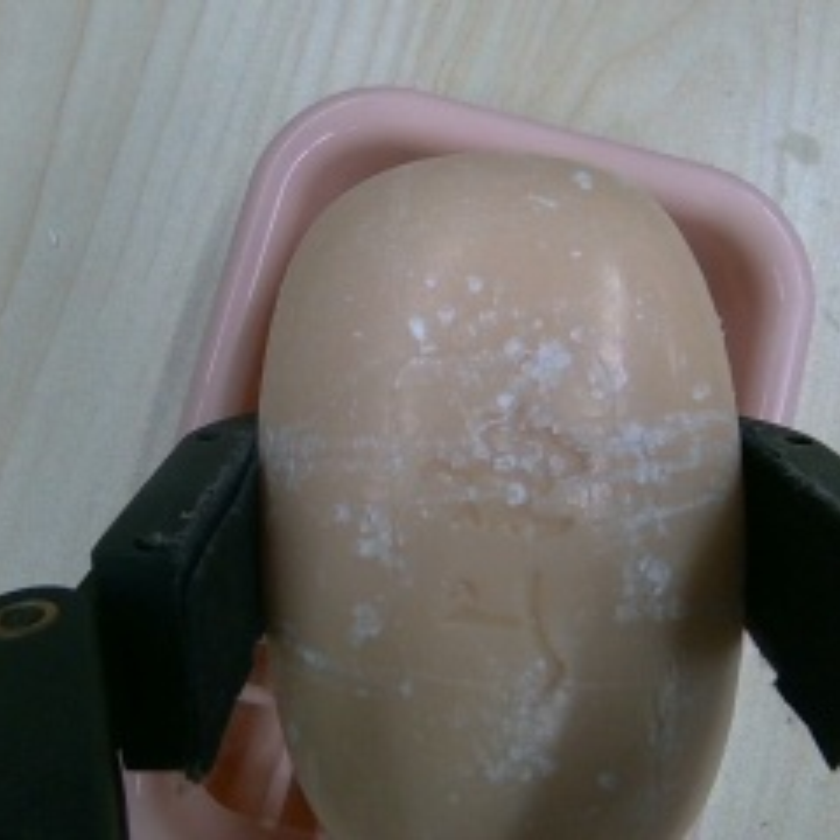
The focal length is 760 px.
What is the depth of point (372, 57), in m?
0.145
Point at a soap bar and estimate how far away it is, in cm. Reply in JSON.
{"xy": [495, 414], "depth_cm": 7.3}
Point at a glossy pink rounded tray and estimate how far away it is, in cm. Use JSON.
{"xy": [379, 127], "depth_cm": 11.4}
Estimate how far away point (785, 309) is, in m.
0.111
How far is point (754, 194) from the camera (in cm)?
11.2
